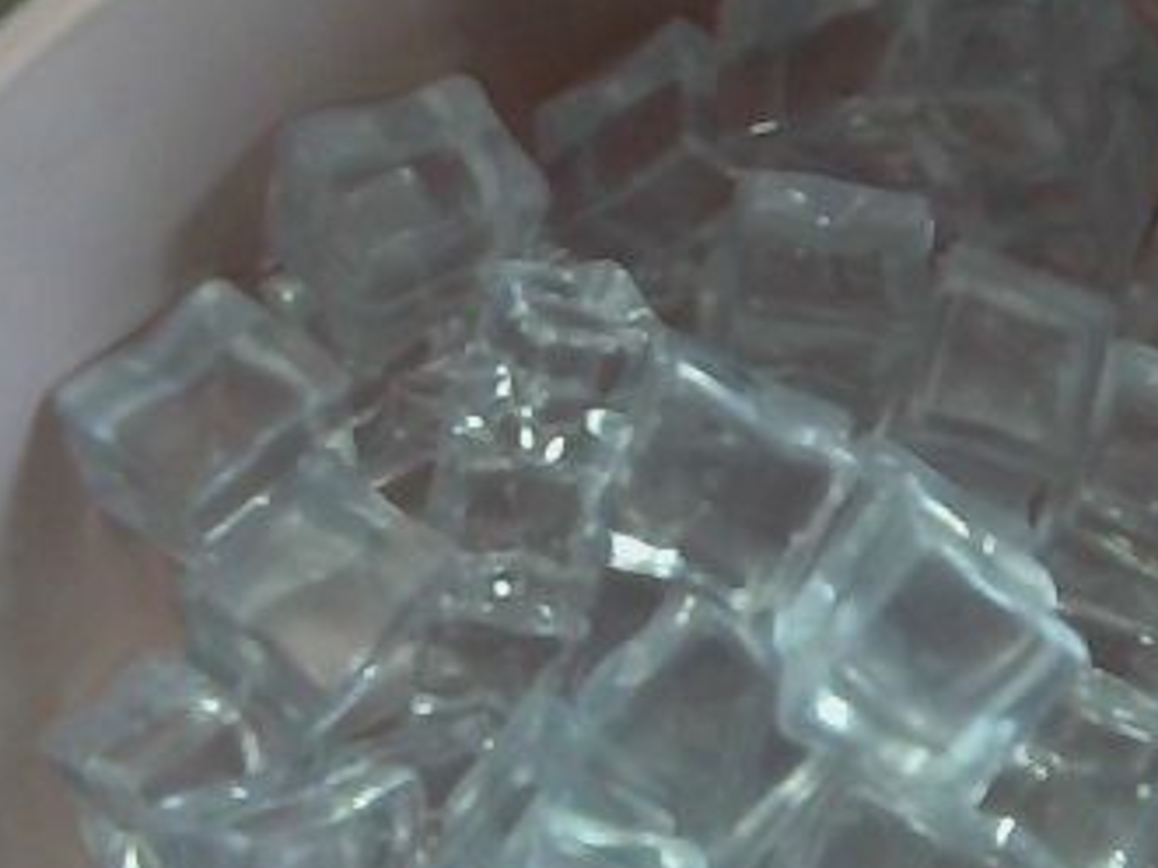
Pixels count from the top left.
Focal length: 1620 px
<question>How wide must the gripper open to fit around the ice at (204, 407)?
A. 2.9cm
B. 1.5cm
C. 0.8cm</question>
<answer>A. 2.9cm</answer>
